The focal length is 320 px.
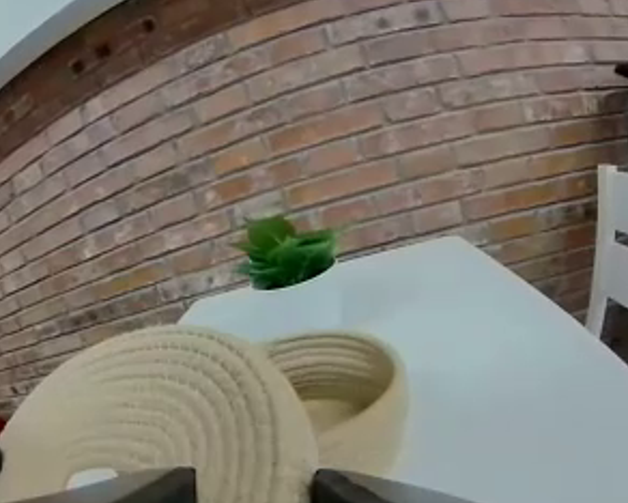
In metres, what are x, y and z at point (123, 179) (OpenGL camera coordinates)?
(-0.436, 0.185, -0.687)

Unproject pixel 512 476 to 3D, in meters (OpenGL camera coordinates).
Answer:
(0.144, -0.144, -0.179)

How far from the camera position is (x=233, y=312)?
2.006 feet

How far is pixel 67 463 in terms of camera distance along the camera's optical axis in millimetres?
105

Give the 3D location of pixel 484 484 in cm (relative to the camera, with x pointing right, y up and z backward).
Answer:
(12.3, -15.0, -17.9)

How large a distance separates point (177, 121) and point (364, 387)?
668mm

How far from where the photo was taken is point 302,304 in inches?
14.28

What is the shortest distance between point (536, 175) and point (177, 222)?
0.821m

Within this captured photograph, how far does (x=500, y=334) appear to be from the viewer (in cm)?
33.6

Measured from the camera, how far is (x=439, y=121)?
67.6cm

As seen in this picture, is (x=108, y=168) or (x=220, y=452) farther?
(x=108, y=168)

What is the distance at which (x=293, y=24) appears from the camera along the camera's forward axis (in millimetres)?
628

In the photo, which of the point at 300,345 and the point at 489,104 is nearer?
the point at 300,345

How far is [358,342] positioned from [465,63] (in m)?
0.681

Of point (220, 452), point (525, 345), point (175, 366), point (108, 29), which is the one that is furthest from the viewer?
point (108, 29)

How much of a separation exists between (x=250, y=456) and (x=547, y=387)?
10.84 inches

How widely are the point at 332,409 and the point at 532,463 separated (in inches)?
6.20

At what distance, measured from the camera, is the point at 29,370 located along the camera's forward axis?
0.812m

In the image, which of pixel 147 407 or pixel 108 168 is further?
pixel 108 168

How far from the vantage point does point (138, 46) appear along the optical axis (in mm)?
621

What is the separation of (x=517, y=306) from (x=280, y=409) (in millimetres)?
378

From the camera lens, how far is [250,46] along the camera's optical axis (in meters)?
0.635

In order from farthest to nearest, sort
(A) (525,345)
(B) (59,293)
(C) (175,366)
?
(B) (59,293) → (A) (525,345) → (C) (175,366)
